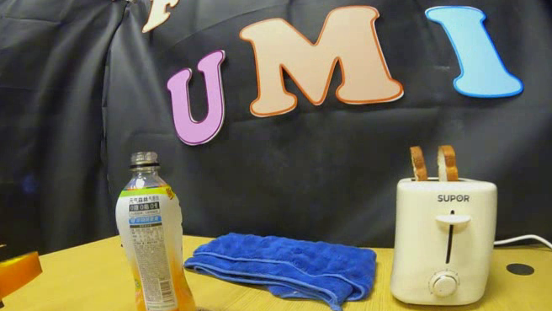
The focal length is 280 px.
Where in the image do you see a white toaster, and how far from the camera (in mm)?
[444,240], 250 mm

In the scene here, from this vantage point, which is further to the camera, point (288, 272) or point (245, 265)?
point (245, 265)

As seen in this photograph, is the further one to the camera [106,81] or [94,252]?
[106,81]

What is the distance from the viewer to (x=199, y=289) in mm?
357

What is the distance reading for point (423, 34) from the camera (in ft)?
1.72

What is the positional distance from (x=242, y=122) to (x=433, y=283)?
64.0cm

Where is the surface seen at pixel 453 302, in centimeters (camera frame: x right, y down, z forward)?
(22.2, 18.7, 22.9)

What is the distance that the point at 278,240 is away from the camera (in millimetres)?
501

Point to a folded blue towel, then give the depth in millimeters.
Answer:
(282, 265), 382 millimeters

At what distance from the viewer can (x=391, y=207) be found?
0.56m

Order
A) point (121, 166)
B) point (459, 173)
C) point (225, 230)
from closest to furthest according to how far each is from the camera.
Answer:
point (459, 173) < point (225, 230) < point (121, 166)

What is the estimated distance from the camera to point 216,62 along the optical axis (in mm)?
775

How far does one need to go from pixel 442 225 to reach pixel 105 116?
1.15 metres

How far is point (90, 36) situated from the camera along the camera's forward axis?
90.8 cm

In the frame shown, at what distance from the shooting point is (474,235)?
23.3 centimetres

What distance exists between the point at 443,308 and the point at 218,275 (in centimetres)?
36.0

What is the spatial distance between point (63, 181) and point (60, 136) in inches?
7.79

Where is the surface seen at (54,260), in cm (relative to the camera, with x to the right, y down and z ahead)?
(-57.3, 26.5, 46.7)

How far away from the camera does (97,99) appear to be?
0.93 meters

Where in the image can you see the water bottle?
(151, 247)
